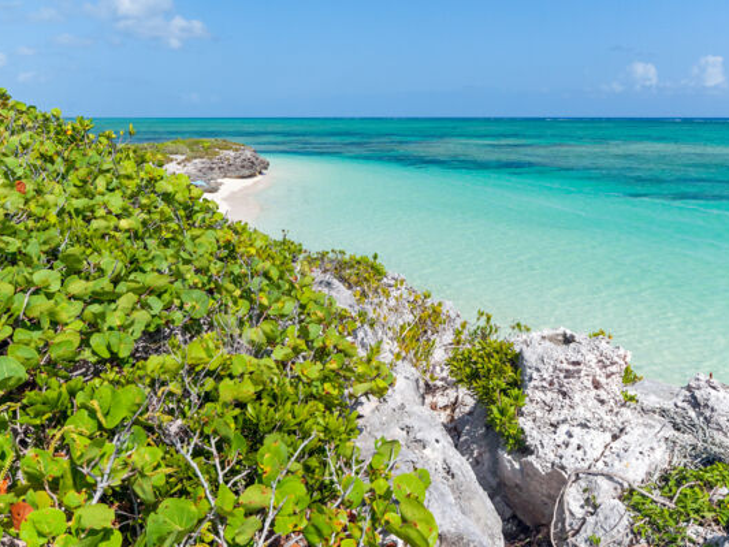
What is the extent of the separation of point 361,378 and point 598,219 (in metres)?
18.1

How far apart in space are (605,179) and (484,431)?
2674 cm

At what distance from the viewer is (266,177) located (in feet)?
91.2

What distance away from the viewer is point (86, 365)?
247 cm

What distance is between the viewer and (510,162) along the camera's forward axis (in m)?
35.7

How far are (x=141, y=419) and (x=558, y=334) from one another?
13.8 ft

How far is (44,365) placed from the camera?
83.0 inches

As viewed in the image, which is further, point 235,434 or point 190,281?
point 190,281

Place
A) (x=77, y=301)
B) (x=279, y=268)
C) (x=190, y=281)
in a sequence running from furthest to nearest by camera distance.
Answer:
(x=279, y=268)
(x=190, y=281)
(x=77, y=301)

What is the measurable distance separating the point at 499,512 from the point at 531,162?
35.3 meters

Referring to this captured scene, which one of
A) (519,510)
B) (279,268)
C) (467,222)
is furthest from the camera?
(467,222)

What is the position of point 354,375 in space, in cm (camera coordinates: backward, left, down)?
(-243, 5, 54)

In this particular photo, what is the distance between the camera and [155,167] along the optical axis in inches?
193

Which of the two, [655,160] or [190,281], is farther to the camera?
[655,160]

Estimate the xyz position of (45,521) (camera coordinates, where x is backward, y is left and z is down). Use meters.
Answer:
(-1.31, 0.89, 0.70)

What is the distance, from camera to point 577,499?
138 inches

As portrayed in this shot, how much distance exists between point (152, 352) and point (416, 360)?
3.37 m

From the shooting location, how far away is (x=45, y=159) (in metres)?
4.98

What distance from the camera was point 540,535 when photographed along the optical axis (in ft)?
12.5

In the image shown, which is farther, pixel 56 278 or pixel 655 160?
pixel 655 160

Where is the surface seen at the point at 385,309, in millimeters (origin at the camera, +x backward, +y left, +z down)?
(-6658, -304, 529)

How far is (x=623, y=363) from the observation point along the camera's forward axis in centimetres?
438

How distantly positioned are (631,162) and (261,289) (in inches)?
1546
